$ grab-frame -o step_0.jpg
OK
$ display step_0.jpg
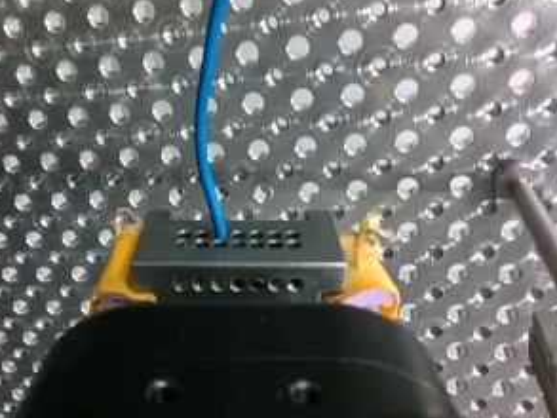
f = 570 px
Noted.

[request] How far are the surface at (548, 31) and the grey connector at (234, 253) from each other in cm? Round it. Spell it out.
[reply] Sixteen centimetres.
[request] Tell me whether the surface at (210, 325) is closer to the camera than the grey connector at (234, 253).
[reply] Yes.
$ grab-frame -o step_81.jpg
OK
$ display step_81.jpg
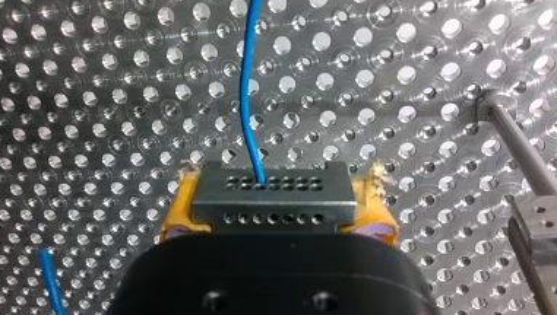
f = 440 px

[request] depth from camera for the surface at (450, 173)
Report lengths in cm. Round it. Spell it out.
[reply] Twenty-three centimetres.
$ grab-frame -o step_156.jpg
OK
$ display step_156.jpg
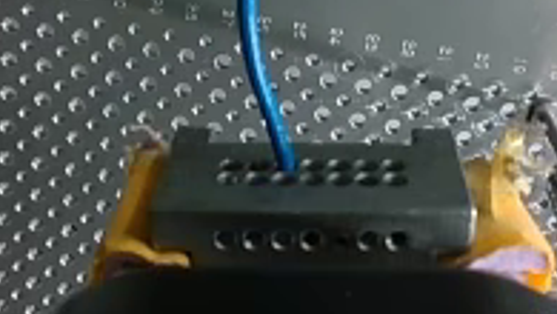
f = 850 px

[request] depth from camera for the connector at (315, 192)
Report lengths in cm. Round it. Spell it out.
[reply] Twelve centimetres.
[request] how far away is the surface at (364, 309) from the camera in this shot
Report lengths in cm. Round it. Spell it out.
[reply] Nine centimetres.
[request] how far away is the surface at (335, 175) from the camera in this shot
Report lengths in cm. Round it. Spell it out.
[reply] Thirteen centimetres.
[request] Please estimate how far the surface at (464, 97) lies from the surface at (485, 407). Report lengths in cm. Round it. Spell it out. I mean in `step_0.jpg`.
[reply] Fifteen centimetres.
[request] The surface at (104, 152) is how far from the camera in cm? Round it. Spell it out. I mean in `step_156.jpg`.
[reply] Fifty-two centimetres.
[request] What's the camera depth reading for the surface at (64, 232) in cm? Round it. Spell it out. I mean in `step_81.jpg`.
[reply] Thirty-one centimetres.
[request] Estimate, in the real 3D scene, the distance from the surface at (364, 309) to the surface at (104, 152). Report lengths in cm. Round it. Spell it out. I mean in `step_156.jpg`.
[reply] Forty-five centimetres.
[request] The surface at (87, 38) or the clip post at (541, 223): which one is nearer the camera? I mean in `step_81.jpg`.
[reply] The clip post at (541, 223).
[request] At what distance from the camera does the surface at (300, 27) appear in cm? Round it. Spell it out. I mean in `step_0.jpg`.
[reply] Twenty-two centimetres.
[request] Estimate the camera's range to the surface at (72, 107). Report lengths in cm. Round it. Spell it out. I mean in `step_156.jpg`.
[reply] Fifty-one centimetres.
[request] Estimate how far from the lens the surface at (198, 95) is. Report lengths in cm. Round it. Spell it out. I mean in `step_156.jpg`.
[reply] Fifty centimetres.
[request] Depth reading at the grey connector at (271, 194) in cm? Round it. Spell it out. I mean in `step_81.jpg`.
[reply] Eleven centimetres.
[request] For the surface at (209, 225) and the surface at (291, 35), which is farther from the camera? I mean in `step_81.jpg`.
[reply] The surface at (291, 35).
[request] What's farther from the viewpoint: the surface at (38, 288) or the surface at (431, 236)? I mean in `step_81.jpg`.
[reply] The surface at (38, 288).
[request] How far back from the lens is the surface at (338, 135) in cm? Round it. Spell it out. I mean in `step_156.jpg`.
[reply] Fifty centimetres.
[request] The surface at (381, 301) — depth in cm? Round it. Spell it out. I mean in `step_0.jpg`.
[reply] Twelve centimetres.
